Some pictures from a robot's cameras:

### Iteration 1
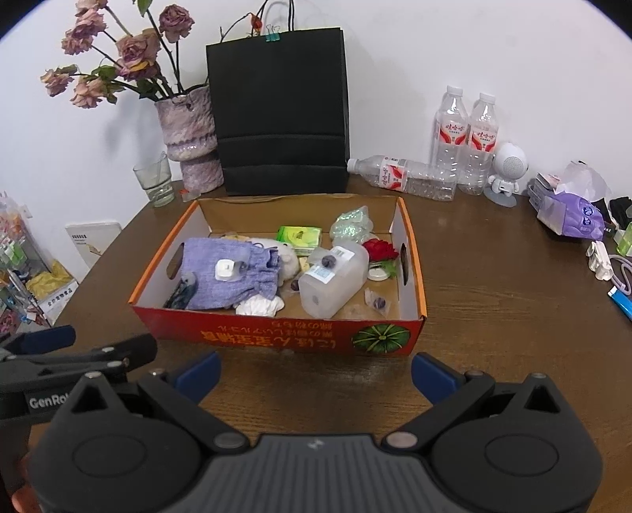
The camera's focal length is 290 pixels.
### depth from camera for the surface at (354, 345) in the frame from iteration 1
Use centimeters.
30.4 cm


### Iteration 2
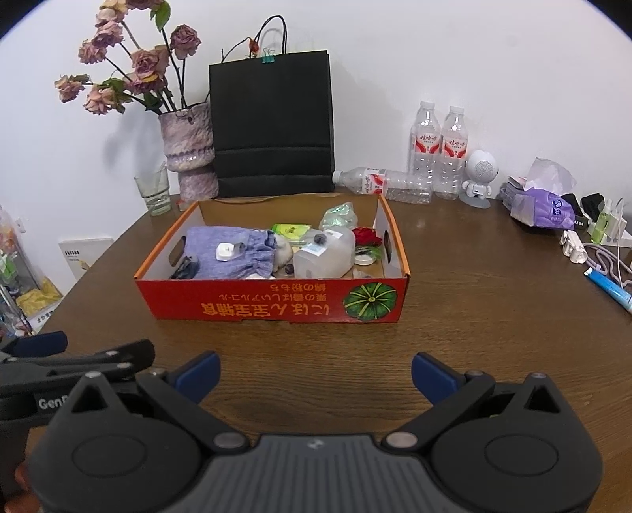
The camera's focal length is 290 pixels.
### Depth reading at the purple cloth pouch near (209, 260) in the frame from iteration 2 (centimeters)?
37.2 cm

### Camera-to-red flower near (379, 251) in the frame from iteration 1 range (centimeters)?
36.8 cm

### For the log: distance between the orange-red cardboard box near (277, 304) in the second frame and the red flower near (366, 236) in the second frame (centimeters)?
16.9 cm

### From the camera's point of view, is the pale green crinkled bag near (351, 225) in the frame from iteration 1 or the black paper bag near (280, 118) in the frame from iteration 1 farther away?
The black paper bag

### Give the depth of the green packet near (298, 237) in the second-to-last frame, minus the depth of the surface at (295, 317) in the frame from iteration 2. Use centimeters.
9.3 cm

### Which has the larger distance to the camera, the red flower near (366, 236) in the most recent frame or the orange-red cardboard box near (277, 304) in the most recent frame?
The red flower

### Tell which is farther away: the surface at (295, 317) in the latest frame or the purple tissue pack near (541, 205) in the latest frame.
The purple tissue pack near (541, 205) in the latest frame

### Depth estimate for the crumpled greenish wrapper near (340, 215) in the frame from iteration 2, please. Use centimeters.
45.2 cm

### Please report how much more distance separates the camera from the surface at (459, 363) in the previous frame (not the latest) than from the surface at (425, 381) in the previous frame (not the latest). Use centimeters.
19.2 cm

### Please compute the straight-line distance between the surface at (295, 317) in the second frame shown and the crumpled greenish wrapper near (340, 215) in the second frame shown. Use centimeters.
19.1 cm

